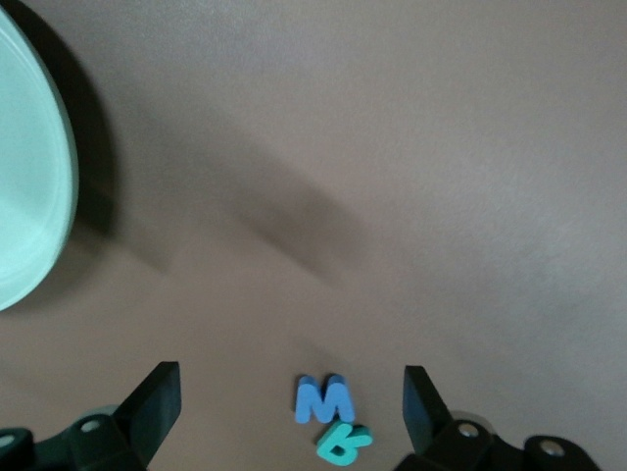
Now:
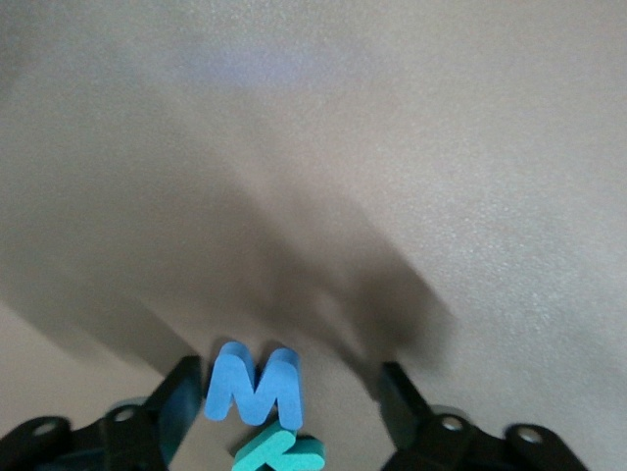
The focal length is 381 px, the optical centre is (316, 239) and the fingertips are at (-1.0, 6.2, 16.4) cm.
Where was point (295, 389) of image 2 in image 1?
[346, 398]
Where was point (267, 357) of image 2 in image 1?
[327, 381]
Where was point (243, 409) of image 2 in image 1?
[318, 414]
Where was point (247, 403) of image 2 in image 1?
[320, 410]
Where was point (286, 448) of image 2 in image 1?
[347, 434]
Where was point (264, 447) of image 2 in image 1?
[334, 436]
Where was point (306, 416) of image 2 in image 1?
[355, 413]
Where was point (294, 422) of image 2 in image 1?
[349, 417]
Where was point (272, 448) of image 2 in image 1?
[339, 435]
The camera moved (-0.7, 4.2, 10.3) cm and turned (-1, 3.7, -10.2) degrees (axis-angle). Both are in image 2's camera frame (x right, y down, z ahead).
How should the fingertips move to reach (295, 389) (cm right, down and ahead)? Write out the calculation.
Same point in image 1: (346, 398)
Lens distortion: small
With the camera's turn undone = (346, 398) rotated by (1, -3.7, 10.2) degrees = (294, 391)
Disparity in y = 391 − 389 = 2 px, too small to triangulate
Depth by eye ≈ 14.1 cm
Right of the camera = (x − centre x) × depth / focal length = (295 − 316) × 14.1 / 381 = -0.8 cm
Down from the camera = (y − centre y) × depth / focal length = (389 − 239) × 14.1 / 381 = 5.6 cm
Offset = (right, down, depth) − fingertips = (-0.8, 5.6, 14.1) − (-1.0, 6.2, 16.4) = (0.2, -0.6, -2.3) cm
Between the fingers? yes
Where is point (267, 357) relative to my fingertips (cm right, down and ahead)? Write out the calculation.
Same point in image 1: (327, 381)
Lens distortion: small, but the shift is too small to rely on once the turn is undone
Depth by eye ≈ 14.6 cm
Right of the camera = (x − centre x) × depth / focal length = (267 − 316) × 14.6 / 381 = -1.9 cm
Down from the camera = (y − centre y) × depth / focal length = (357 − 239) × 14.6 / 381 = 4.5 cm
Offset = (right, down, depth) − fingertips = (-1.9, 4.5, 14.6) − (-1.0, 6.2, 16.4) = (-0.9, -1.7, -1.8) cm
Between the fingers? no
